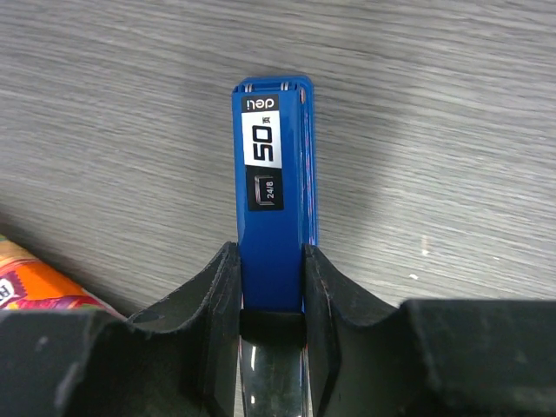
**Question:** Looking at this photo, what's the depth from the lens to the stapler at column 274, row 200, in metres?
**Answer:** 0.123

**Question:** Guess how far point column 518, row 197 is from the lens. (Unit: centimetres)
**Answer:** 14.4

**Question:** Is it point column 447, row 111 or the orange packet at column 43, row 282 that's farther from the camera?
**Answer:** orange packet at column 43, row 282

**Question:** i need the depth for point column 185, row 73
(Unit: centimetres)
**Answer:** 15.1

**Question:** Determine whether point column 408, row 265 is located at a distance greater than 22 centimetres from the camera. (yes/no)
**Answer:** no

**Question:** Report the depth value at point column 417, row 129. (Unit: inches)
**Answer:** 5.6

